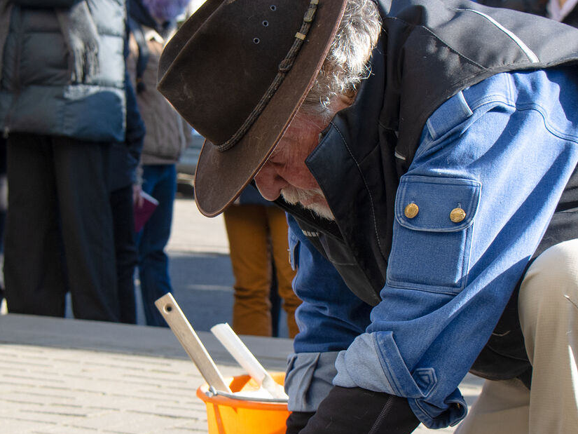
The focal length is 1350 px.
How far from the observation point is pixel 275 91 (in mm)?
2211

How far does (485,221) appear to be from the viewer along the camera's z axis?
217 cm

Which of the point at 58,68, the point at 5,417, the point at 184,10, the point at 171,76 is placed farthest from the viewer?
the point at 184,10

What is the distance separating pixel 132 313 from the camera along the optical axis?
6758 millimetres

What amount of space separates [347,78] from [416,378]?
1.70 feet

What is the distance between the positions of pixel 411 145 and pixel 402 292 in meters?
0.27

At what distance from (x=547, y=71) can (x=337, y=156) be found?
433mm

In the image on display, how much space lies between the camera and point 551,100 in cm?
235

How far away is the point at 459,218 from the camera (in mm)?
2131

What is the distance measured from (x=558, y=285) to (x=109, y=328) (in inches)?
157

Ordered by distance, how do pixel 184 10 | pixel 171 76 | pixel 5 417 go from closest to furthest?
1. pixel 171 76
2. pixel 5 417
3. pixel 184 10

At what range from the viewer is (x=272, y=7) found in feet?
7.26

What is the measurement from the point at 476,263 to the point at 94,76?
4124 millimetres

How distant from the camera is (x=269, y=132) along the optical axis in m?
2.18

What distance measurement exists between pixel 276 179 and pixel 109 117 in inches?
151

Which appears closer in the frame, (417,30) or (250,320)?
(417,30)

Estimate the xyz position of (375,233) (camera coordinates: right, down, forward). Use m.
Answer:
(0.15, 0.03, 2.41)

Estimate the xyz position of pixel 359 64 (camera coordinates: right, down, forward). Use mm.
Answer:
(117, -256, 2276)

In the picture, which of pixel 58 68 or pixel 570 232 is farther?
pixel 58 68

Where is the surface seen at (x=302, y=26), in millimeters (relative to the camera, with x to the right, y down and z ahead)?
(22, -314, 2226)

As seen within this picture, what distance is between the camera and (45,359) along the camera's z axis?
544 centimetres

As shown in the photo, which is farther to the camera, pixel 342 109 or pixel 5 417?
pixel 5 417

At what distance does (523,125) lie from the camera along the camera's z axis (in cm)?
225
